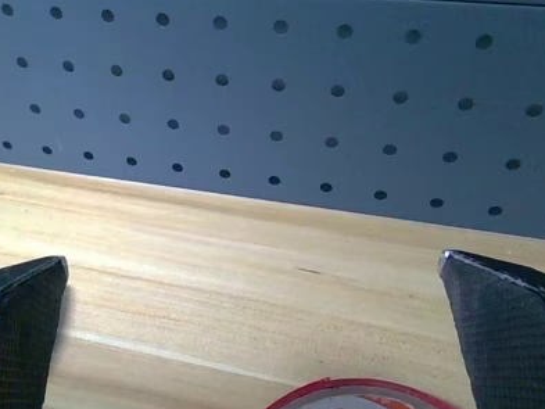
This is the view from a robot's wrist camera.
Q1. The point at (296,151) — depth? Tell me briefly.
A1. It's roughly 263 mm from the lens.

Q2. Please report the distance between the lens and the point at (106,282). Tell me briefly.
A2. Approximately 231 mm.

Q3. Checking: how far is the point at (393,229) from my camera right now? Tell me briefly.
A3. I'd say 262 mm.

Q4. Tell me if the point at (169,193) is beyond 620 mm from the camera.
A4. no

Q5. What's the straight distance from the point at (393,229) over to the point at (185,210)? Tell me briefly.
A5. I get 100 mm.

